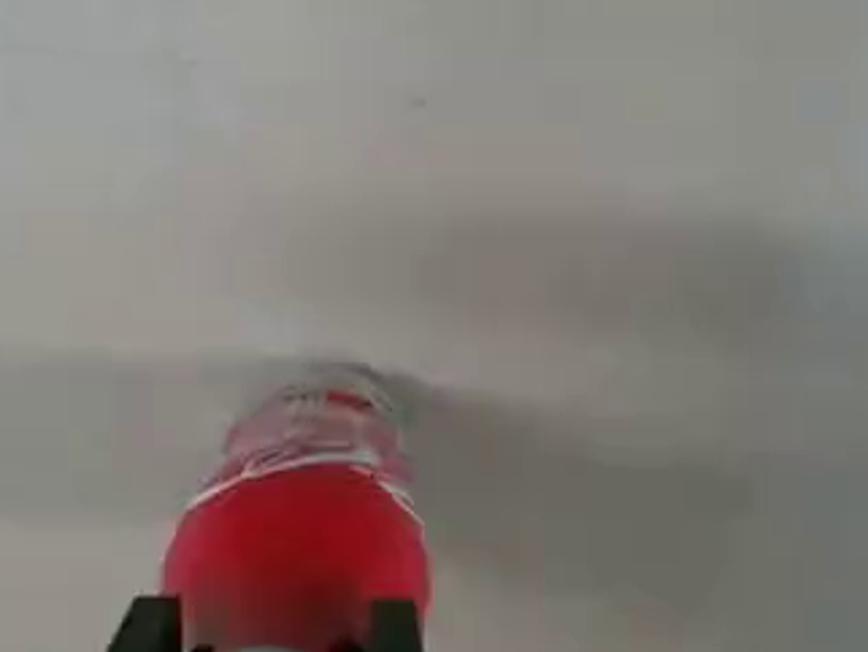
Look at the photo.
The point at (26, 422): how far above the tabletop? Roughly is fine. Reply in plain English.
Its height is 0.00 metres.
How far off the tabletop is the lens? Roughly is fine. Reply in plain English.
It's 0.30 metres up.
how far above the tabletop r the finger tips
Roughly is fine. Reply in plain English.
I'd estimate 0.16 metres.
